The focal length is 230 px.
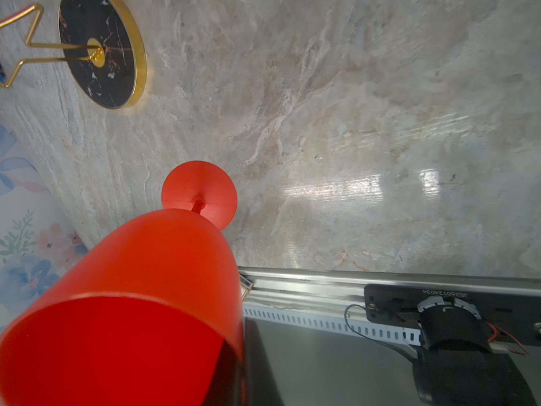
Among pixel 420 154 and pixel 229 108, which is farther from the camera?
pixel 229 108

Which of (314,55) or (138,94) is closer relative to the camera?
(314,55)

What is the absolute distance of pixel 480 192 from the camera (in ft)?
0.93

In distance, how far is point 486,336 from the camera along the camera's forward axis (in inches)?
11.50

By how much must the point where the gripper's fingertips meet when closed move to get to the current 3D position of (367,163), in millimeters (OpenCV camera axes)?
(132, -97, 209)

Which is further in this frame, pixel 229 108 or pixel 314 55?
pixel 229 108

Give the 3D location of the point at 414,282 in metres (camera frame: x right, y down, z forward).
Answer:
(0.206, 0.108, 0.361)

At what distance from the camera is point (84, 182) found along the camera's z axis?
49.7cm

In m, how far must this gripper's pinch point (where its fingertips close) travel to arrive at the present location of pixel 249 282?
0.38

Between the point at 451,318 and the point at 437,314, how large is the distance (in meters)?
0.01

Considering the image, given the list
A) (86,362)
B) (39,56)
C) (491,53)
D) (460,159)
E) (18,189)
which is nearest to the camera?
(86,362)

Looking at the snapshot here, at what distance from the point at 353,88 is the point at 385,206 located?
0.15 metres

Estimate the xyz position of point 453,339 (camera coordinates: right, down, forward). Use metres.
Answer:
(0.200, 0.142, 0.280)

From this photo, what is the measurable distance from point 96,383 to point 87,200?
0.59 m

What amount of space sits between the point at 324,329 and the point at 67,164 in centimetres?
67.1

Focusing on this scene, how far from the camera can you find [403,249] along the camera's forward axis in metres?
0.34

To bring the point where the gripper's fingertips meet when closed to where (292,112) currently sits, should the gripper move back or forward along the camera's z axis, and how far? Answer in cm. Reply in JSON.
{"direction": "forward", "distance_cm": 20.5}

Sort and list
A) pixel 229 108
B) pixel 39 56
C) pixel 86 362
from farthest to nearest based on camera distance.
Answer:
1. pixel 39 56
2. pixel 229 108
3. pixel 86 362

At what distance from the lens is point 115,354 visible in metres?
0.10

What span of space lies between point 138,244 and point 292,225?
0.31 meters

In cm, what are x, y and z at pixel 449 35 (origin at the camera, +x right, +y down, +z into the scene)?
(16.2, -14.4, 23.2)

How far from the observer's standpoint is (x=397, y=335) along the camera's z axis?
1.339ft

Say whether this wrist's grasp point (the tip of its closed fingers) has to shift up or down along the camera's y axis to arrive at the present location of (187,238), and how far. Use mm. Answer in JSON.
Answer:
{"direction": "up", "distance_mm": 37}

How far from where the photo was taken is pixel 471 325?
0.984ft

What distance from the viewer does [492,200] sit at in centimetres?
28.4

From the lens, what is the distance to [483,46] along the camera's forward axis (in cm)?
23.1

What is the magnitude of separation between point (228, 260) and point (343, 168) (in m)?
0.25
